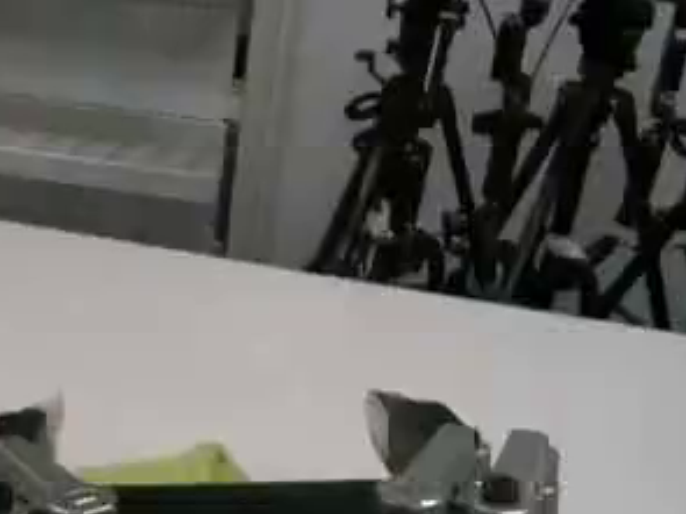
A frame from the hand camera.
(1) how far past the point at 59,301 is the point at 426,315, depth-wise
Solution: Approx. 3.2 inches.
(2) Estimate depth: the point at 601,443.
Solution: Approx. 18.4 inches.
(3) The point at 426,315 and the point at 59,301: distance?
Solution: Approx. 10.4 inches.
